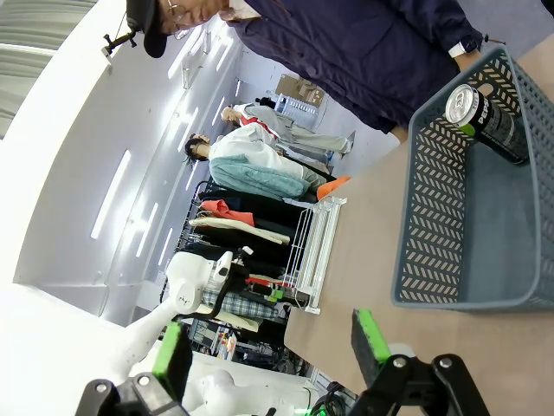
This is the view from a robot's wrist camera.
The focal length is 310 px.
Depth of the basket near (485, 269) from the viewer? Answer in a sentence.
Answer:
It's roughly 0.37 meters from the lens.
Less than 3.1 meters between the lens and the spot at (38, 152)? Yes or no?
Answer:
Yes
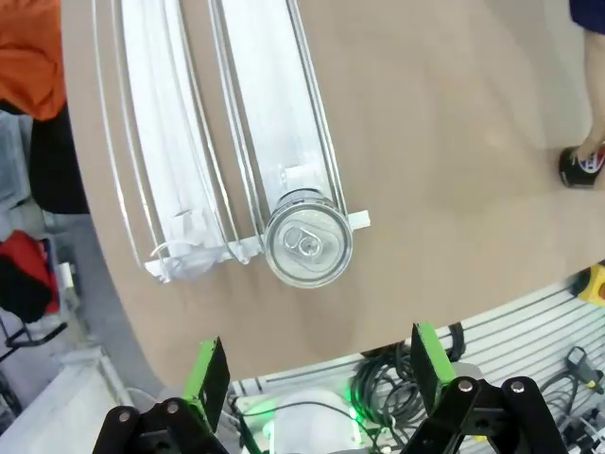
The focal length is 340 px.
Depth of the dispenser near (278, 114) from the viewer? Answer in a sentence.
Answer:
It's roughly 0.32 meters from the lens.
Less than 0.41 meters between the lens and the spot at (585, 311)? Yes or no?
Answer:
No
